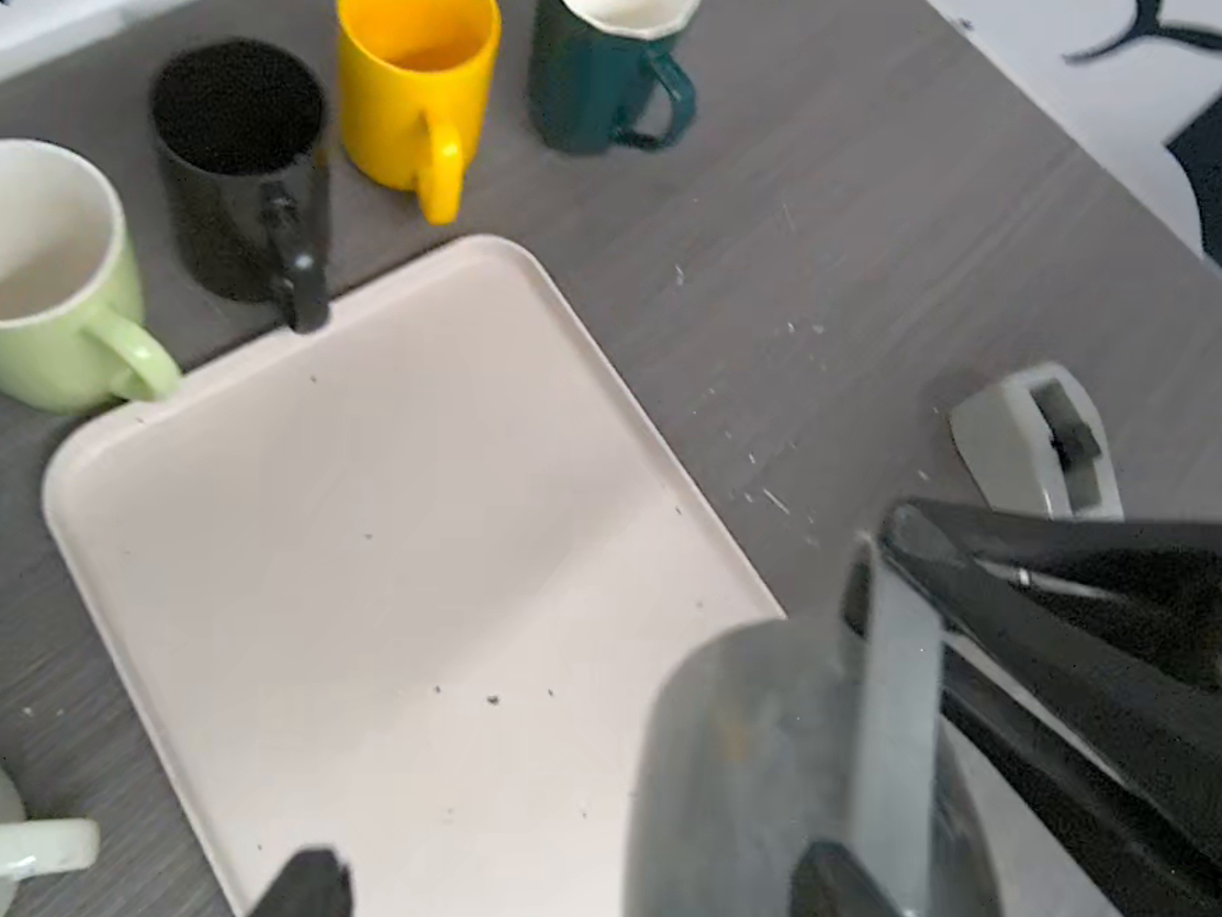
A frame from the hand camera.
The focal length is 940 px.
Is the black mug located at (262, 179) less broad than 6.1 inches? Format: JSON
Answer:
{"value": true}
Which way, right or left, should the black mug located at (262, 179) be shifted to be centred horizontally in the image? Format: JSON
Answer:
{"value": "right"}
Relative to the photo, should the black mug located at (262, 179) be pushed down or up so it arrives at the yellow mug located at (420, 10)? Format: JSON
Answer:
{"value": "up"}
